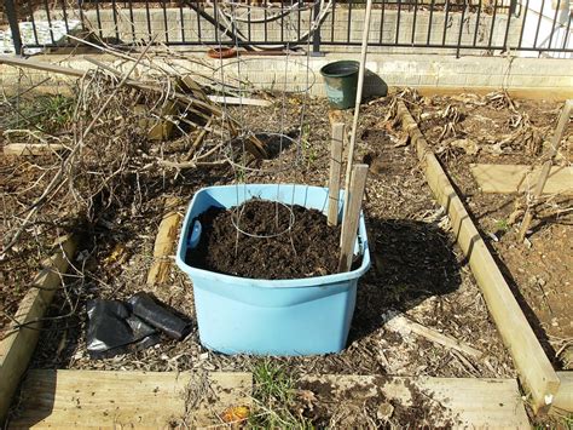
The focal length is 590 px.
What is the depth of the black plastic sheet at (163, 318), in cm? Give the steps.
Edges: (129, 297), (188, 334)
True size: about 33.1 cm
Size in the image = sqrt((188 - 129)^2 + (334 - 297)^2) = 70 px
Distance from the camera = focal length * true size / size in the image = 590 * 33.1 / 70 = 279.0 cm
